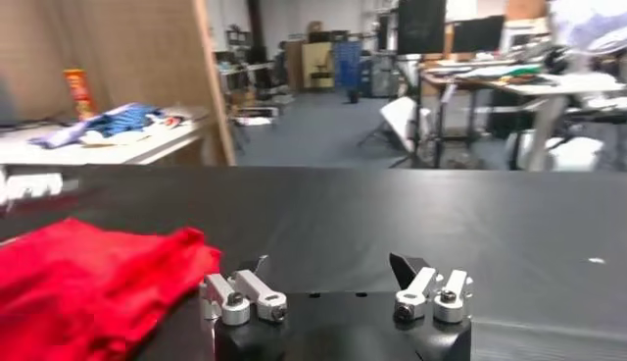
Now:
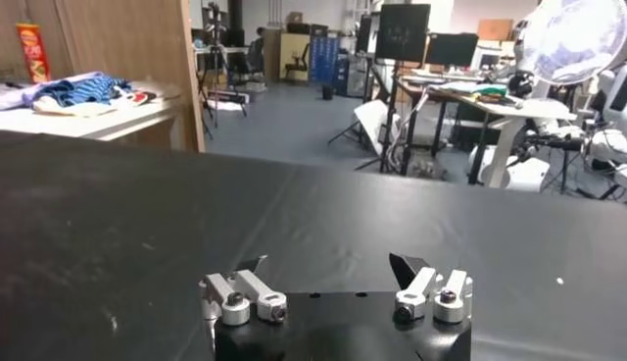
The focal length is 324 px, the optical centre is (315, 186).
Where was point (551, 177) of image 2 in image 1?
[604, 155]
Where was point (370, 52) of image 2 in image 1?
[391, 50]
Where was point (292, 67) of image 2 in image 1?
[316, 75]
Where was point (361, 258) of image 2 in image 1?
[380, 252]
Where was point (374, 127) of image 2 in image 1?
[403, 124]
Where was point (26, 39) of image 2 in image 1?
[73, 83]
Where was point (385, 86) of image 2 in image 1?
[410, 82]
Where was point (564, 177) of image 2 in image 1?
[620, 153]
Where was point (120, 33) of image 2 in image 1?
[151, 65]
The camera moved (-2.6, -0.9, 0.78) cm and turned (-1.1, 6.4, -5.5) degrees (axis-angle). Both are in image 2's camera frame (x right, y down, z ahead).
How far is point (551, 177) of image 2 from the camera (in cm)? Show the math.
In image 1: (604, 155)
Lens distortion: small
With the camera's turn undone = (604, 155) rotated by (1.1, -6.4, 5.5) degrees = (547, 176)
Parallax in x = 547 - 551 = -4 px, too small to triangulate
Estimated depth ~ 282.9 cm
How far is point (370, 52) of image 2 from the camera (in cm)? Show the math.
In image 1: (391, 50)
Lens distortion: small
With the camera's turn undone = (391, 50) rotated by (1.1, -6.4, 5.5) degrees = (367, 52)
Parallax in x = 367 - 370 = -3 px, too small to triangulate
Estimated depth ~ 276.9 cm
